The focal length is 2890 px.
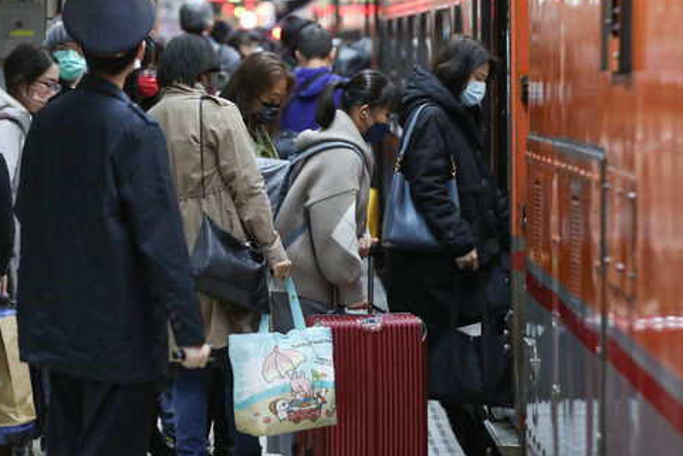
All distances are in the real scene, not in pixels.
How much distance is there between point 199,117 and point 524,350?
1.54 metres

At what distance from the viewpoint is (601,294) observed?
7534mm

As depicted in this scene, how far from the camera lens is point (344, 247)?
463 inches

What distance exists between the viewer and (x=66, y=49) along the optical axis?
1386 centimetres

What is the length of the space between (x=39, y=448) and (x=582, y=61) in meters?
6.19

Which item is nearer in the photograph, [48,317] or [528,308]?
[48,317]

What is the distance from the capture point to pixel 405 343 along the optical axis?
11.6m

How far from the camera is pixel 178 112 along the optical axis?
11.2 metres

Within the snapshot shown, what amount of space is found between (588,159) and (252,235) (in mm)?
3580

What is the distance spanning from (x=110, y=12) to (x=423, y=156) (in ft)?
14.1

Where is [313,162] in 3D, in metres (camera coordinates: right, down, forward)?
(-0.12, -0.27, 11.86)

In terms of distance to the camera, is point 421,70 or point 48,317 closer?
point 48,317

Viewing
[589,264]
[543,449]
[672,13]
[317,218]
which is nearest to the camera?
[672,13]

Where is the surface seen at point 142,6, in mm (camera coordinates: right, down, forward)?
(-581, -648, 8467)

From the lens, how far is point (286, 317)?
12002 millimetres

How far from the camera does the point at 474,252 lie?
12.6 metres

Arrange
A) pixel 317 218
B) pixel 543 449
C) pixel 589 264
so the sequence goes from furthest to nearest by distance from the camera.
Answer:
pixel 317 218
pixel 543 449
pixel 589 264

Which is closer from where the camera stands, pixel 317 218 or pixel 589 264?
pixel 589 264

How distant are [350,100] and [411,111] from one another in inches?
26.8

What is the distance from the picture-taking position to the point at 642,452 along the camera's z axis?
666cm

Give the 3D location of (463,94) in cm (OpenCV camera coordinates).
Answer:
(54, -59, 1278)

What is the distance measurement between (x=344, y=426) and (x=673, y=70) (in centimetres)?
567

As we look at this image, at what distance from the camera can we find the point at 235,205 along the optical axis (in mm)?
11340
